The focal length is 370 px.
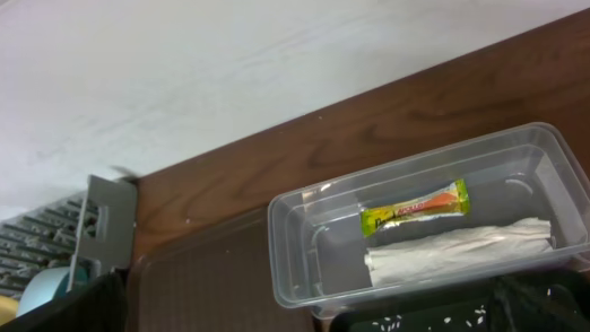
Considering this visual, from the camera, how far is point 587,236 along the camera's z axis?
32.0 cm

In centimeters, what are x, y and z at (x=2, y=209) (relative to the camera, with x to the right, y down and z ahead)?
(-59.3, 8.8, 74.7)

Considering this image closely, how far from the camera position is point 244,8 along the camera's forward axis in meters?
0.445

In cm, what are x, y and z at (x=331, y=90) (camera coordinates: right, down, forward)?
(5.8, -11.9, 58.3)

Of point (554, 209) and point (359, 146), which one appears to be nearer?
point (554, 209)

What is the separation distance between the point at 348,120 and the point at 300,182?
125 mm

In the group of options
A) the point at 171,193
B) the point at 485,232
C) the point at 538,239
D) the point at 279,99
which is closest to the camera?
the point at 538,239

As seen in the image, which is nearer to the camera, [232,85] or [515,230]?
[515,230]

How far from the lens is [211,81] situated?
535 mm

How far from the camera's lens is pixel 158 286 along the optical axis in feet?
1.926

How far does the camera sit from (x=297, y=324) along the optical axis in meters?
0.471

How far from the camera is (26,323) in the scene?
6.9cm

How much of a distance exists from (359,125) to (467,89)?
0.529 feet

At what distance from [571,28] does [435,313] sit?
0.432 metres

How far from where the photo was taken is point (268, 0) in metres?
0.440

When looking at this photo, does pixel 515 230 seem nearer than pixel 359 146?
Yes

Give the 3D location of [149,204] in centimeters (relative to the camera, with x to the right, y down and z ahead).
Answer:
(-26.7, 7.2, 67.8)

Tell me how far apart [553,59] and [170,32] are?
50.9 cm

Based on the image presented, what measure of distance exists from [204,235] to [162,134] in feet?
0.602

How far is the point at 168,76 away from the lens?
51.8cm

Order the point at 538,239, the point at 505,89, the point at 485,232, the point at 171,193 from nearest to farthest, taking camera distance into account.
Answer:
the point at 538,239 → the point at 485,232 → the point at 505,89 → the point at 171,193

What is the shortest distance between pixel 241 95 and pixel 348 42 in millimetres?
178

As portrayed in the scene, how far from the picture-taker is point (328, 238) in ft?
1.650
